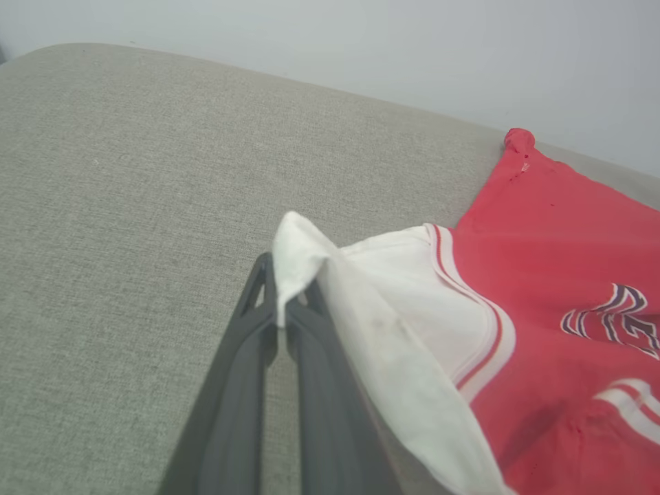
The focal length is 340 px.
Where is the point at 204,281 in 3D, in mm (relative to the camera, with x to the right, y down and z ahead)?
(-71, 19, 186)

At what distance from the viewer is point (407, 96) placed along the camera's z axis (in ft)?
1.982

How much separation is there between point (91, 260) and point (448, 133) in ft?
1.194

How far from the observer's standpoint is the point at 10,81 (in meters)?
0.279

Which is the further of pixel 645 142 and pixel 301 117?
pixel 645 142

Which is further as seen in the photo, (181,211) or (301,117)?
(301,117)

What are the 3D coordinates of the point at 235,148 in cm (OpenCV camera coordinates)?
(-7.8, -8.1, 26.8)

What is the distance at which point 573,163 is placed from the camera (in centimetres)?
42.1

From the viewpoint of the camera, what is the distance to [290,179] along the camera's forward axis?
258mm

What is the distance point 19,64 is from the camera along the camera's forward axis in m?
0.310

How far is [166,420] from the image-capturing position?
145 millimetres

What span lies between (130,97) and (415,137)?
0.282m

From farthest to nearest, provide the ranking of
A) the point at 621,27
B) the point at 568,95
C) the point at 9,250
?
the point at 568,95, the point at 621,27, the point at 9,250

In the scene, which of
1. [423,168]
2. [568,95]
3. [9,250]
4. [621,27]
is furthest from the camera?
[568,95]

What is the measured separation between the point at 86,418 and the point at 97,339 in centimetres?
3.6

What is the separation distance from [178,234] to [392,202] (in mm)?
160

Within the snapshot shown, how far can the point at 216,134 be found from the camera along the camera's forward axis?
0.911 ft

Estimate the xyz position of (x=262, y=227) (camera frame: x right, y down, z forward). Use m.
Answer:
(-0.045, -0.014, 0.220)

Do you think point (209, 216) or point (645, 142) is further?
point (645, 142)

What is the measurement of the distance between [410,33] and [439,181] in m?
0.364

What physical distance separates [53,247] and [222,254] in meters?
0.096

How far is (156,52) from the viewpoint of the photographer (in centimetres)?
39.3

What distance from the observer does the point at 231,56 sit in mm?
563
